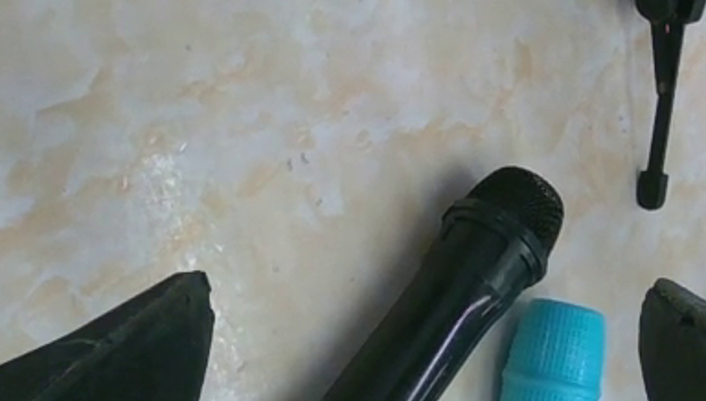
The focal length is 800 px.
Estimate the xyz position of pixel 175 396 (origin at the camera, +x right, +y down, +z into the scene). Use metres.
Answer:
(-0.029, 0.032, 0.133)

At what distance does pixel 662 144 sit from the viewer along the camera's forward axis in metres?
0.43

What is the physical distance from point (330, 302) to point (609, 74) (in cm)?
21.8

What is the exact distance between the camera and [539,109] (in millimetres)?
399

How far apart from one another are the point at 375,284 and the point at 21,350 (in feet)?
0.46

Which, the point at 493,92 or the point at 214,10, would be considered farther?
the point at 493,92

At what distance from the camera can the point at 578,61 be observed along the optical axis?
1.373ft

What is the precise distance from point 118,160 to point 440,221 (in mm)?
146

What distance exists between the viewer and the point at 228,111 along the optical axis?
0.992 feet

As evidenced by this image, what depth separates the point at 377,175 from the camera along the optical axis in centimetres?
34.0

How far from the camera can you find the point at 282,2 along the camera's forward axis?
1.037ft

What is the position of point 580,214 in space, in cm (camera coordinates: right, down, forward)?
(12.1, 0.7, 41.4)

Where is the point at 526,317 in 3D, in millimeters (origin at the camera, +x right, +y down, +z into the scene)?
(81, 54, 365)

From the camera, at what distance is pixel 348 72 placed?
333 millimetres

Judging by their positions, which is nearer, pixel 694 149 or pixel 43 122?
pixel 43 122

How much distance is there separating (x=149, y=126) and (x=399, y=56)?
0.386ft

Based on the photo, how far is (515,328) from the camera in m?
0.38

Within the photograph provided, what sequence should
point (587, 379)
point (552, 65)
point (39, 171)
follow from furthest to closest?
point (552, 65) → point (587, 379) → point (39, 171)

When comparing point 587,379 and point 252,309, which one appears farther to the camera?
point 587,379

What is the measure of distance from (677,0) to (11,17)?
12.83 inches

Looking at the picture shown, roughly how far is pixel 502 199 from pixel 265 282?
104 mm

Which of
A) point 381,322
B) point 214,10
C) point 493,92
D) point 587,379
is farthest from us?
point 493,92

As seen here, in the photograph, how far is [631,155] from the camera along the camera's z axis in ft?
1.45
